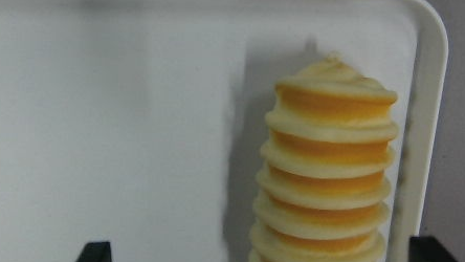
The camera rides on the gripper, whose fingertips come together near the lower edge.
For the arm to point straight at the plate at (62, 116), its up/down shift in the gripper's own frame is 0.03 m up.
The side offset from the fingertips to the plate at (62, 116) works out to 0.09 m to the left.
The remaining forward travel before the fingers are even with the plate at (62, 116) is 0.09 m.
